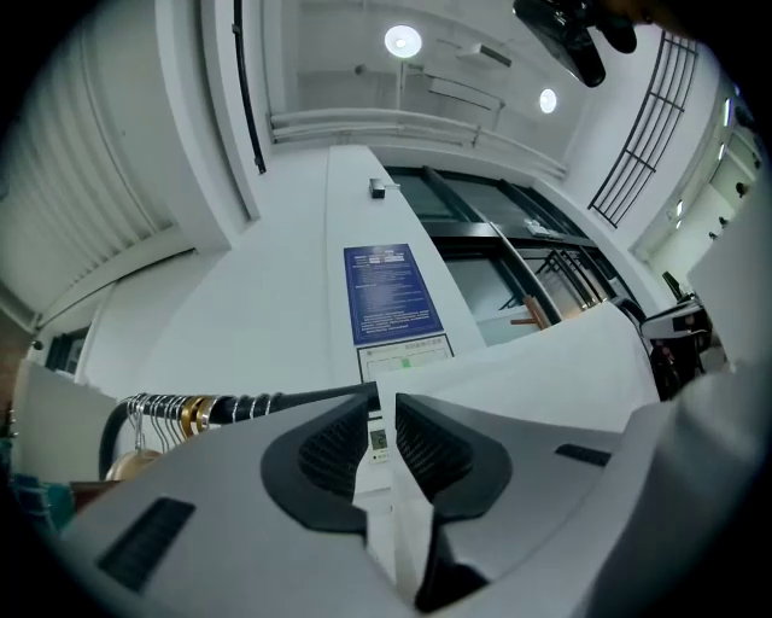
What would you say the width of the blue notice is (m)? Round it. Answer: about 0.28 m
What distance separates the blue notice from the camera (m)? Round it. Answer: about 0.64 m
